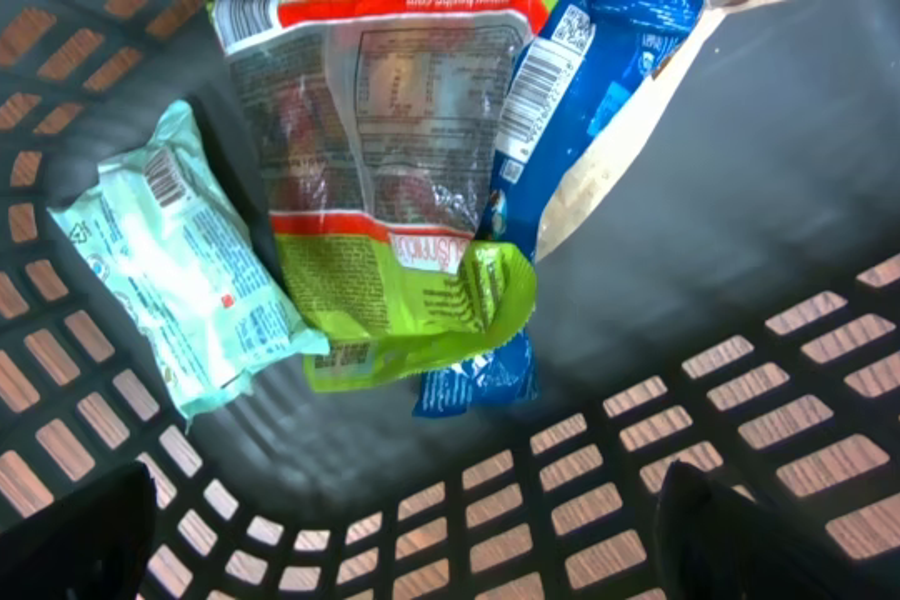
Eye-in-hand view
1. If the goal is alignment with the barcode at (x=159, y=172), is the correct sideways move for the gripper right or left?
Left.
2. Which horizontal direction must the pale green packet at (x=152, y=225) itself travel to be centred in the picture?
Right.
3. would the gripper's fingertips end up beyond the pale green packet after going 4 inches forward?
No.
